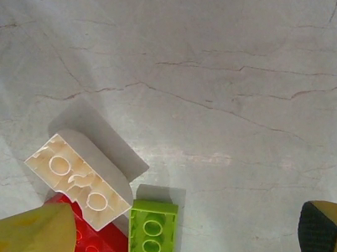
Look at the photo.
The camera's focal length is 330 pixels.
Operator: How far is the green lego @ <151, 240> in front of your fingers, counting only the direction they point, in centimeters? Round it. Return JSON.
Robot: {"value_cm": 9}
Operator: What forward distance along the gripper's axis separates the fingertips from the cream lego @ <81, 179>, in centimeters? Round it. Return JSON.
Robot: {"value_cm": 9}
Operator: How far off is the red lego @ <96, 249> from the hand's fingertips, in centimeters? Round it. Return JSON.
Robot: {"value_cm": 15}
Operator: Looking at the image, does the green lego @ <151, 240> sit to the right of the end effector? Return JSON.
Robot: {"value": false}
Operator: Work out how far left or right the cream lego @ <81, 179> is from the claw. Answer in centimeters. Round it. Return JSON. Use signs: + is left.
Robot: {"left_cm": 6}
